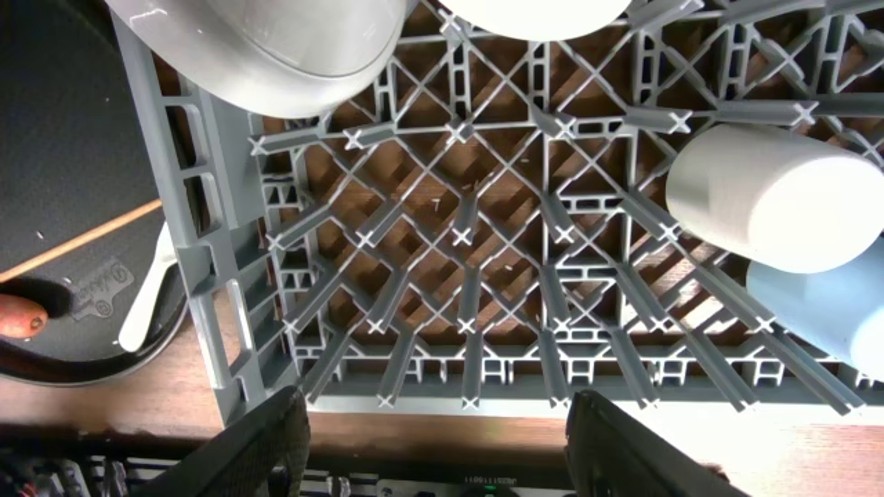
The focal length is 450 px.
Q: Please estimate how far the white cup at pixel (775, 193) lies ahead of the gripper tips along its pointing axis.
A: 4.3 in
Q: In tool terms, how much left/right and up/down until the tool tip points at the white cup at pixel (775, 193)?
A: Right by 5.6 in, then up by 0.6 in
